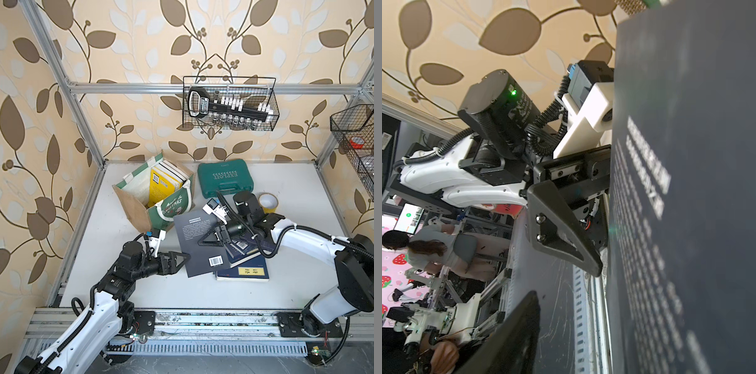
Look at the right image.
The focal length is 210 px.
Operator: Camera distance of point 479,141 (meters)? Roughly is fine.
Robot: 0.32 meters.
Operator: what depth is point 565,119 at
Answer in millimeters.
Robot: 233 millimeters.
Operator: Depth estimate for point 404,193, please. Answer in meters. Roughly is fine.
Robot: 0.41 meters.
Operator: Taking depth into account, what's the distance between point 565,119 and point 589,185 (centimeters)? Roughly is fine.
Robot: 7 centimeters.
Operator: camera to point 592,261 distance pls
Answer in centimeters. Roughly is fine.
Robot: 18 centimeters.
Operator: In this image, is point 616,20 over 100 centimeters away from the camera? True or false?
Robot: False.
